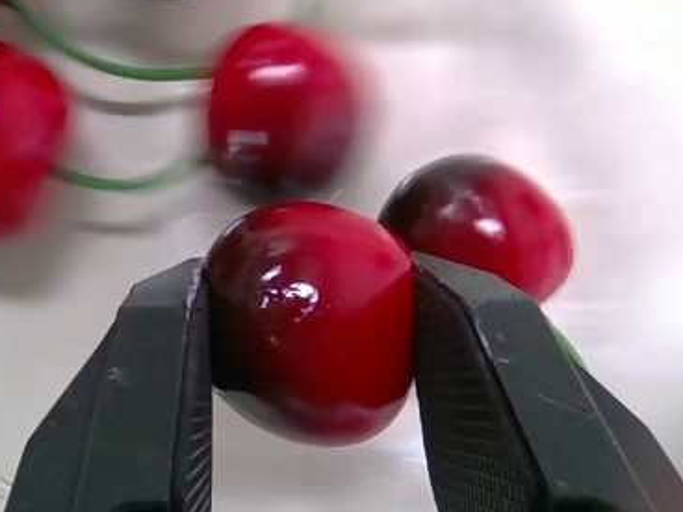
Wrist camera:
The camera's distance to the spot at pixel (x=476, y=255) is greater than its distance to the spot at pixel (x=487, y=442) by 4 centimeters.
Along the camera's viewing axis, the spot at pixel (x=537, y=127) is 15 centimeters out.
Looking at the spot at pixel (x=507, y=486) and the spot at pixel (x=468, y=106), the camera sits closer to the spot at pixel (x=507, y=486).
From the camera's viewpoint, the closer of the spot at pixel (x=563, y=43) and the spot at pixel (x=60, y=446) is the spot at pixel (x=60, y=446).
Straight-line distance, the spot at pixel (x=487, y=442) to the spot at pixel (x=537, y=127): 9 centimeters.
The actual distance between the spot at pixel (x=507, y=486) and the spot at pixel (x=563, y=43) is close to 11 centimeters.
